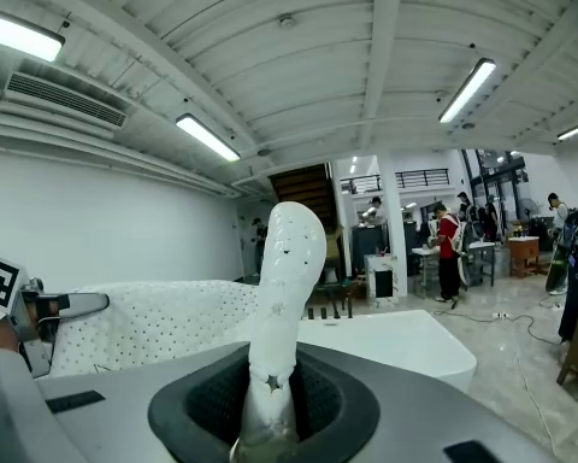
Prompt: What depth would a depth sensor at the camera report for the spot at pixel (141, 189)?
A. 4.55 metres
B. 2.25 metres
Response: B

Prompt: Measured from the camera, is the spot at pixel (161, 234) farther than the spot at pixel (420, 181)?
A. Yes
B. No
Response: B

Prompt: Estimate the distance from the camera to the spot at pixel (394, 286).
A. 1.53 metres
B. 0.93 metres
C. 0.57 metres
D. 2.52 metres
Response: D

Prompt: Is the spot at pixel (377, 133) nearer to the camera than the spot at pixel (298, 99), or the other way round?
A. the spot at pixel (298, 99)
B. the spot at pixel (377, 133)
Response: A

Prompt: I'd like the distance from the camera to the spot at pixel (306, 129).
A. 2.70 metres
B. 4.72 metres
Response: A

Prompt: Estimate the real-world distance between the spot at pixel (377, 133) and the spot at pixel (394, 286).
A. 5.54 metres
B. 2.55 metres
Response: B

Prompt: Taking depth into account, what's the distance between the spot at pixel (161, 234) and the spot at pixel (141, 189)?
A. 0.76 metres
B. 1.08 metres
Response: A

Prompt: The spot at pixel (306, 129) to the spot at pixel (420, 181), how far?
A. 8.08 metres
B. 5.23 metres
Response: B

